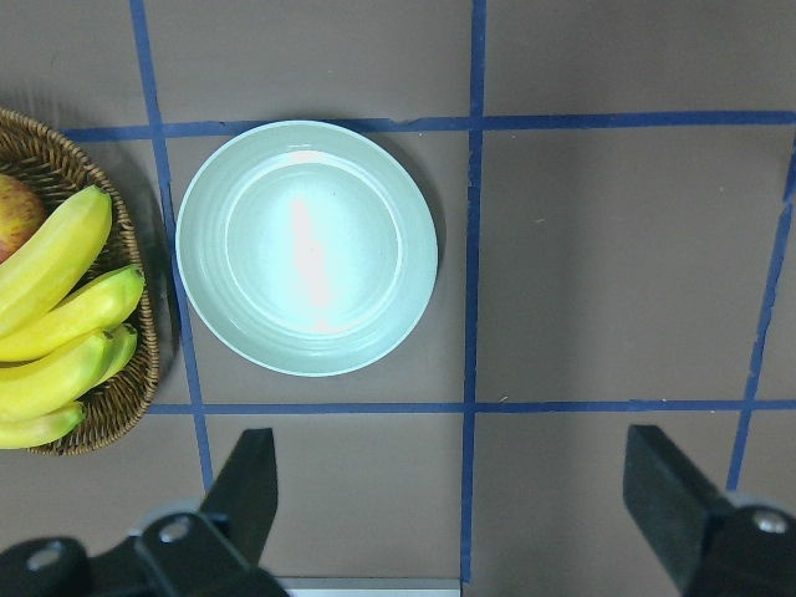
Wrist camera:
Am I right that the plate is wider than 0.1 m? yes
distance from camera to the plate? about 0.451 m
